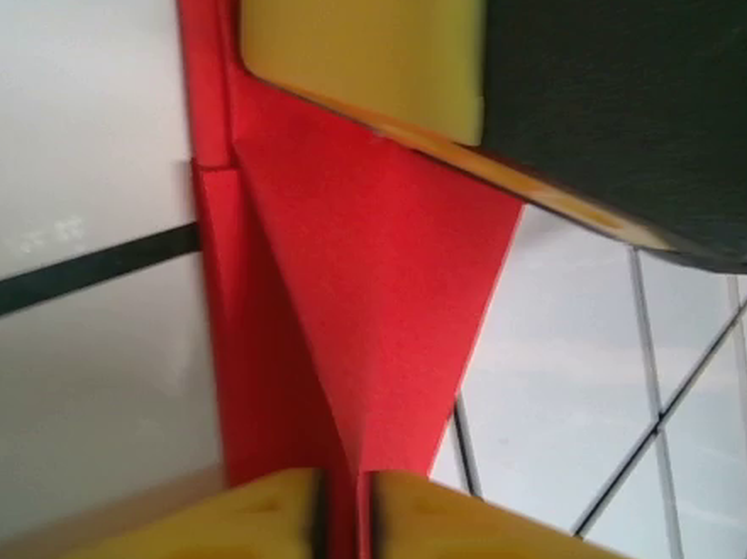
Across and up/down, how far is the red paper at column 356, row 253 from where the TCP is pointing, in centimetres?
0.2 right and 2.6 up
Ignoring left-right and up-down, how far ahead of the fingers along the gripper's pointing direction is the red paper at column 356, row 253, in centimetres? Leave out the unit.
2.7
